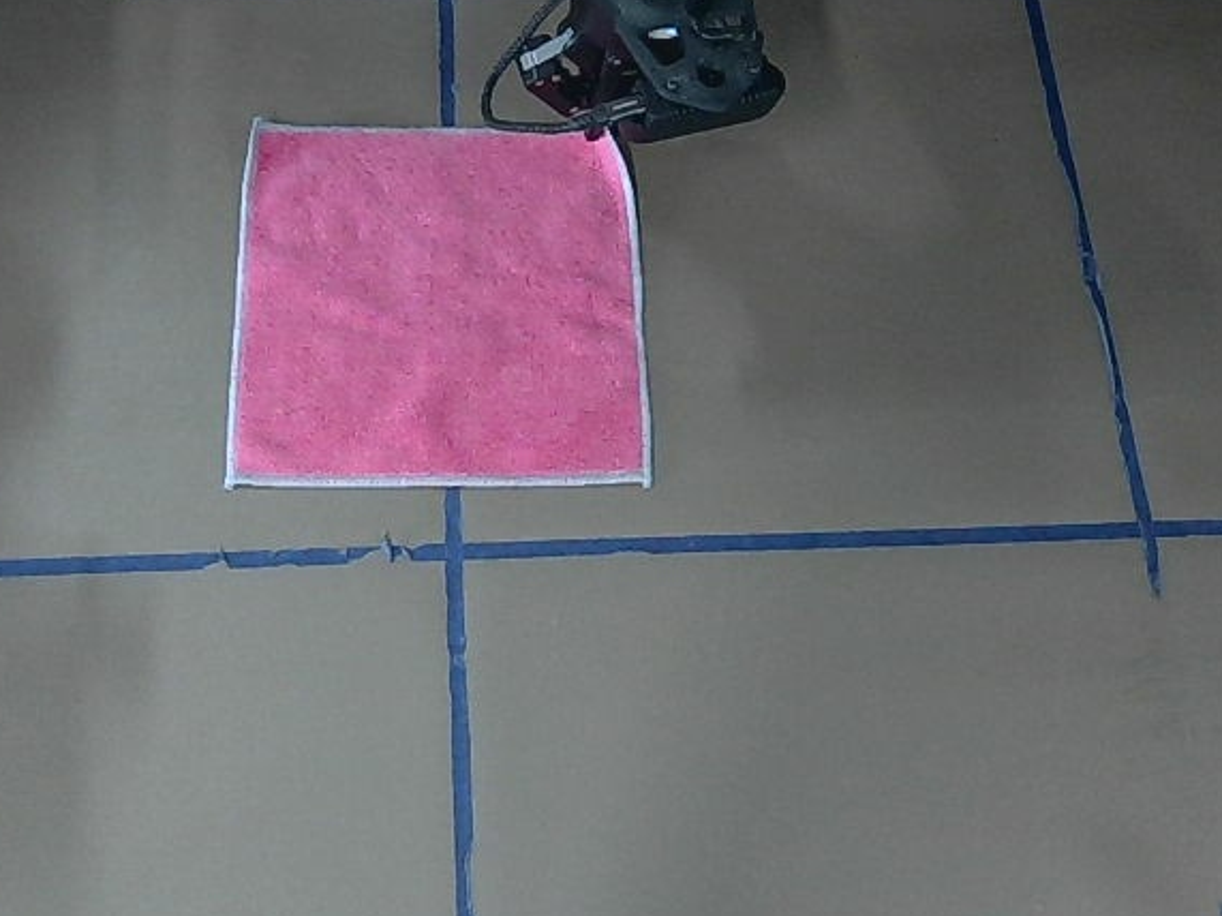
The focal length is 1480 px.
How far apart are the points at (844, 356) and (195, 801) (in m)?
0.45
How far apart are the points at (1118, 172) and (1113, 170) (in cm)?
0.3
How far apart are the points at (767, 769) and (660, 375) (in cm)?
23.5
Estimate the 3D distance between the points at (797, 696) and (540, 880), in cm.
17.1
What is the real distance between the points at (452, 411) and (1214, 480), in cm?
45.3
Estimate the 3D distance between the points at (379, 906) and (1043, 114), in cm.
64.3
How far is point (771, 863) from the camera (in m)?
0.78
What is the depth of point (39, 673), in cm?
80.1
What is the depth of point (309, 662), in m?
0.81
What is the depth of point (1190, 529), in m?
0.86
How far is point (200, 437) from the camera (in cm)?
85.2
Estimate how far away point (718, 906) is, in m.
0.76
